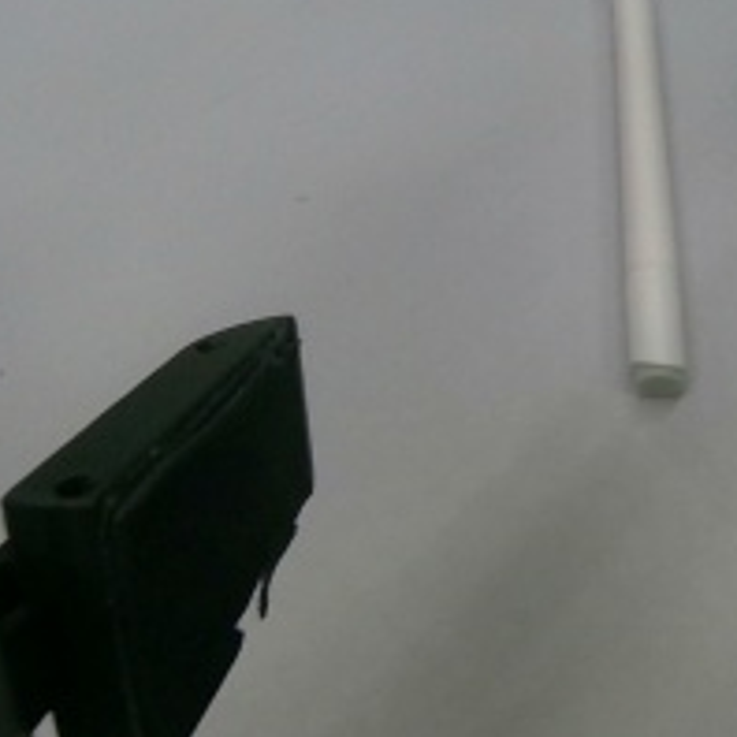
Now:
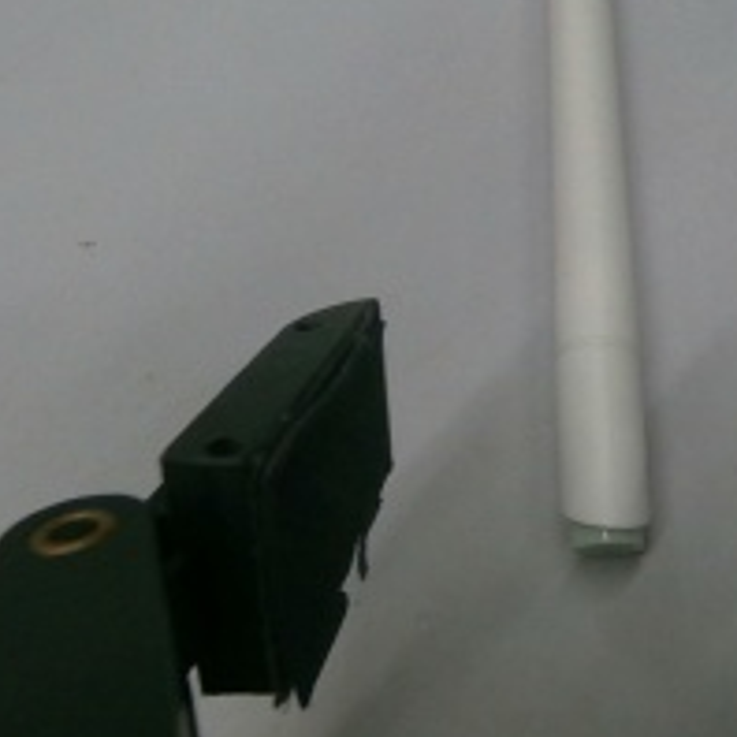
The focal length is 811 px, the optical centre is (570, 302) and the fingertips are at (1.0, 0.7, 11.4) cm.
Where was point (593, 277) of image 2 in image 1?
[648, 227]
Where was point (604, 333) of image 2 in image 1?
[658, 257]
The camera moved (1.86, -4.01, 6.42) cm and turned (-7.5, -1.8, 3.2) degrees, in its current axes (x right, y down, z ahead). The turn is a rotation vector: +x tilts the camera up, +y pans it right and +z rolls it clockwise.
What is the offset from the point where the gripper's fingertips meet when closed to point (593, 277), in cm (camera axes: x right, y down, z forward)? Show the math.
In image 1: (648, 227)
Lens distortion: small
Without the rotation = (648, 227) rotated by (7.5, 1.8, -3.2) degrees = (668, 112)
Shift in y = 112 − 277 = -165 px
Pixels from centre = 112 − 302 = -190 px
Depth = (focal length × move down − pixels from centre × move ahead) / shift = (811 × (-4.01) − (-190) × 6.42) / (-165) = (-3252.11 − (-1219.8)) / (-165) = -2032.31 / (-165) = 12.3 cm
Right of the camera = (x − centre x) × depth / focal length = (593 − 570) × 12.3 / 811 = 0.3 cm
Down from the camera = (y − centre y) × depth / focal length = (277 − 302) × 12.3 / 811 = -0.4 cm
Offset = (right, down, depth) − fingertips = (0.3, -0.4, 12.3) − (1.0, 0.7, 11.4) = (-0.7, -1.1, 0.9) cm
Would closing now pinch that exact spot? maybe
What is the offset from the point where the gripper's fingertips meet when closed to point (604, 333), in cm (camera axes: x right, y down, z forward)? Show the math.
In image 1: (658, 257)
Lens distortion: small
Without the rotation = (658, 257) rotated by (7.5, 1.8, -3.2) degrees = (680, 143)
Shift in y = 143 − 333 = -190 px
Pixels from centre = 143 − 302 = -159 px
Depth = (focal length × move down − pixels from centre × move ahead) / shift = (811 × (-4.01) − (-159) × 6.42) / (-190) = (-3252.11 − (-1020.78)) / (-190) = -2231.33 / (-190) = 11.7 cm
Right of the camera = (x − centre x) × depth / focal length = (604 − 570) × 11.7 / 811 = 0.5 cm
Down from the camera = (y − centre y) × depth / focal length = (333 − 302) × 11.7 / 811 = 0.4 cm
Offset = (right, down, depth) − fingertips = (0.5, 0.4, 11.7) − (1.0, 0.7, 11.4) = (-0.5, -0.3, 0.3) cm
Would closing now pinch that exact spot? yes
